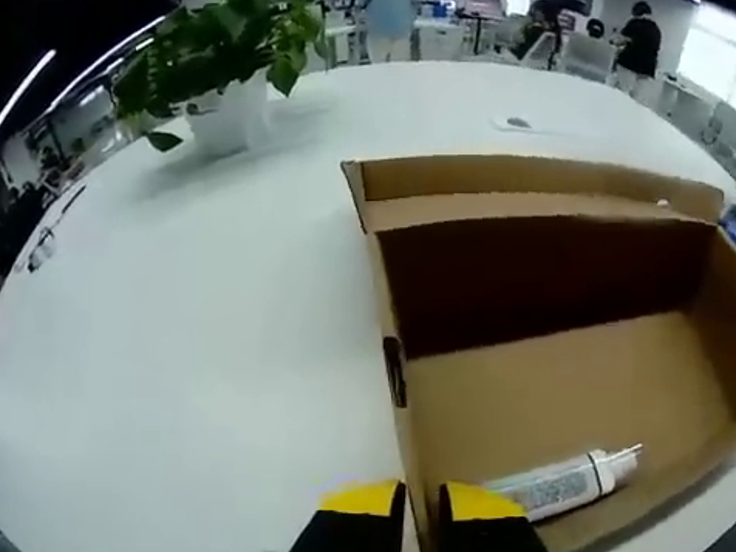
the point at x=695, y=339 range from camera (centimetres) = 18
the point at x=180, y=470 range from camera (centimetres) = 18
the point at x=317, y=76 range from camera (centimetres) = 82
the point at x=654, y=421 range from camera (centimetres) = 14
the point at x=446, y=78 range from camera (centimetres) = 68
